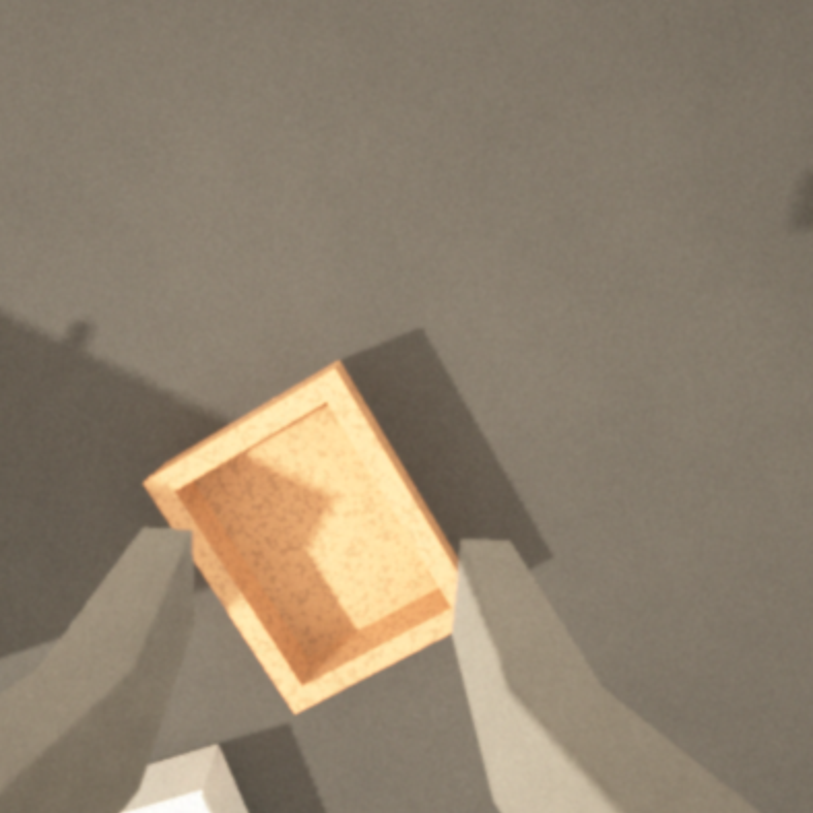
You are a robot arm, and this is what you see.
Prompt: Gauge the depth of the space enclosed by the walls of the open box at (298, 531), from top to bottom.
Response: 17 millimetres

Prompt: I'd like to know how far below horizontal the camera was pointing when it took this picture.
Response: 80 degrees

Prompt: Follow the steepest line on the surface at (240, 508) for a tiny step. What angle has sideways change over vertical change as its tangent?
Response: 90 degrees

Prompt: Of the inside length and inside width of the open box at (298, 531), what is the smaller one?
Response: 48 millimetres

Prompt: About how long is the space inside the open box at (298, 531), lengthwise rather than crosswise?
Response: 66 millimetres

